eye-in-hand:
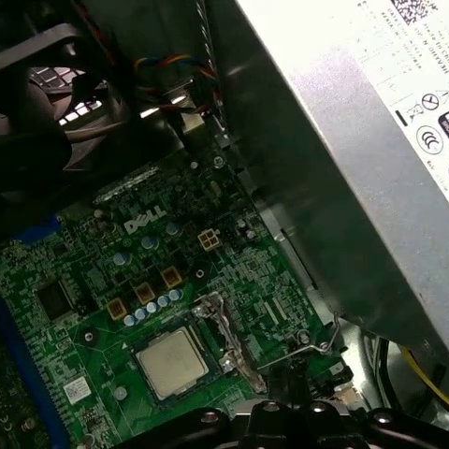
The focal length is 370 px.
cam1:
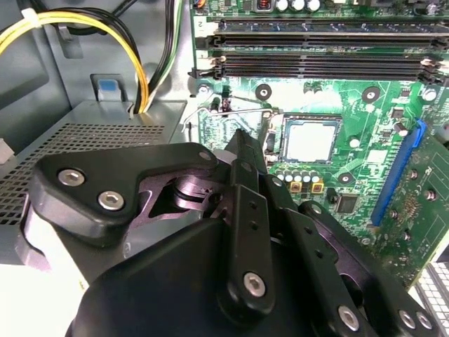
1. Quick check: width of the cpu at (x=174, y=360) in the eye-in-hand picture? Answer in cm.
3.4 cm.
